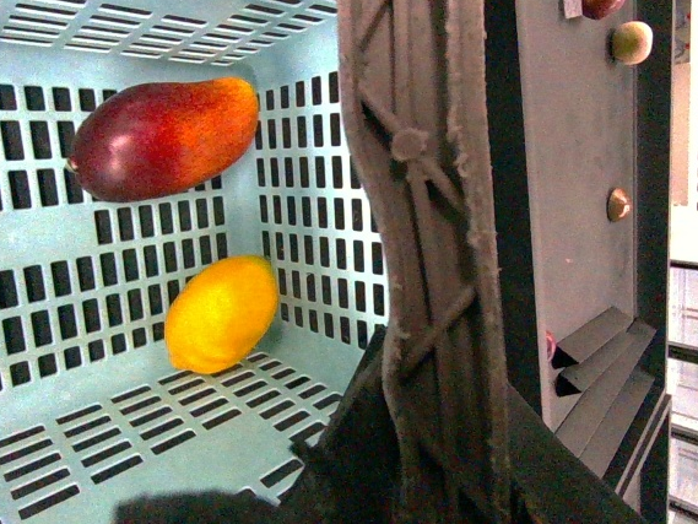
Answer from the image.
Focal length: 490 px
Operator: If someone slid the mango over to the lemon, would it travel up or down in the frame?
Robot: Down.
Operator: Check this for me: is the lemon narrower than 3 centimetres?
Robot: Nope.
